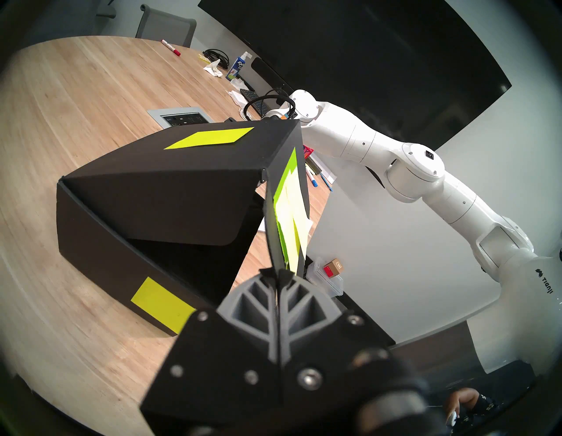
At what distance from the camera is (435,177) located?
1.327 ft

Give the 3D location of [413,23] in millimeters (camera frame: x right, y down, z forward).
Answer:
(659, -953, 817)

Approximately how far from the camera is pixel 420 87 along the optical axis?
0.959 m

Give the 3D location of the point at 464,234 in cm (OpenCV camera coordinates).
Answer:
(41.7, 4.0, 43.0)

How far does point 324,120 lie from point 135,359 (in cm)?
54.1

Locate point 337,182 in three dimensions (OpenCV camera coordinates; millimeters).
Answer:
(395, -237, 1450)

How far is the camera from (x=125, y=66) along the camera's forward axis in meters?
0.584

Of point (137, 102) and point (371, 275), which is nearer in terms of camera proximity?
point (137, 102)

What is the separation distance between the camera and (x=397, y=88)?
1.002m

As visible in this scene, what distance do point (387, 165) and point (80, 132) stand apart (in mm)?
664

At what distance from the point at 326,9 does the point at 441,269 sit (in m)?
1.881

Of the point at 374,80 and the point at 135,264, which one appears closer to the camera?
the point at 135,264

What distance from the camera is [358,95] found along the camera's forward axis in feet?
3.549

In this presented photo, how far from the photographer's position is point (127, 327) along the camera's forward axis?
10.34 inches

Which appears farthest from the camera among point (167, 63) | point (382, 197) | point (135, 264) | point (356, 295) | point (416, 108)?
point (356, 295)

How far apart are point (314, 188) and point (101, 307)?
3.103ft

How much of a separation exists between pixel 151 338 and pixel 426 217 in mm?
1625

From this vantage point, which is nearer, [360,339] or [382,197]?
[360,339]

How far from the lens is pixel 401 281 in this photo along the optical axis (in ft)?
5.462

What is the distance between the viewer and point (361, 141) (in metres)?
0.452

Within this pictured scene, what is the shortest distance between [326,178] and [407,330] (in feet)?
5.799

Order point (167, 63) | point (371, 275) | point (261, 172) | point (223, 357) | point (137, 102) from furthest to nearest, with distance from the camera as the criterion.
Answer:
point (371, 275)
point (167, 63)
point (137, 102)
point (261, 172)
point (223, 357)

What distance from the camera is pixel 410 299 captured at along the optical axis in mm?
1723
